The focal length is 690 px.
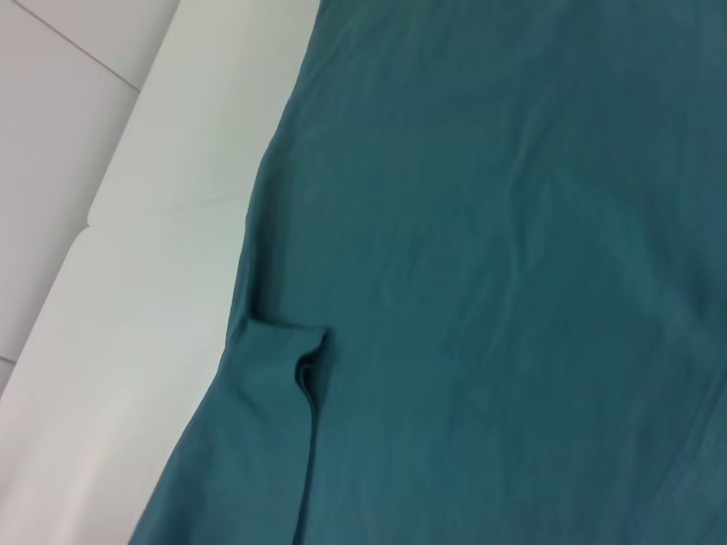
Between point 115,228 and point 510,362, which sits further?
point 115,228

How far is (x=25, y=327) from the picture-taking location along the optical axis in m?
0.832

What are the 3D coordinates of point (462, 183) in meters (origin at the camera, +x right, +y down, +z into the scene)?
(0.060, -0.059, 0.445)

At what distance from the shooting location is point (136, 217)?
756 mm

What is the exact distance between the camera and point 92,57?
0.893 meters

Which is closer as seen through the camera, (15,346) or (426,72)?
(426,72)

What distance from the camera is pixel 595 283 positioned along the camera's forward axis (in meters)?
0.350

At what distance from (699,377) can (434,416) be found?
0.448 ft

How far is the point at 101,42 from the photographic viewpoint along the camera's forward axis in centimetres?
90.1

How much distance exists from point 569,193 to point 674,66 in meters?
0.087

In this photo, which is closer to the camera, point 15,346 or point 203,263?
point 203,263

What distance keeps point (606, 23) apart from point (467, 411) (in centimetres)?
25.3

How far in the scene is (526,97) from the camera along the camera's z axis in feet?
1.452

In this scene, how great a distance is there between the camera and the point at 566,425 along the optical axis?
32.6 centimetres

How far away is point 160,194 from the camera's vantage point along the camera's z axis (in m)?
0.743

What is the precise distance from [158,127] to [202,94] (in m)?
0.080

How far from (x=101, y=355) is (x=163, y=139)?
0.277 metres

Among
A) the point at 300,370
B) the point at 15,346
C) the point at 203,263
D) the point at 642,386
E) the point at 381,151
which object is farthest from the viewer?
the point at 15,346

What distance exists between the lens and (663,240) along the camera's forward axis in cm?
33.6

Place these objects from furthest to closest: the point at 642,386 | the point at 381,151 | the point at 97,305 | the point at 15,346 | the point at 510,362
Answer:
the point at 15,346, the point at 97,305, the point at 381,151, the point at 510,362, the point at 642,386

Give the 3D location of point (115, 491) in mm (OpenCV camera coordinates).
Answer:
(-201, 170, 547)

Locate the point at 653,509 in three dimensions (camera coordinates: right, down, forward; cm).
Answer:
(11.6, 9.6, 28.5)

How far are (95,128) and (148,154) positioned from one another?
13.2 cm
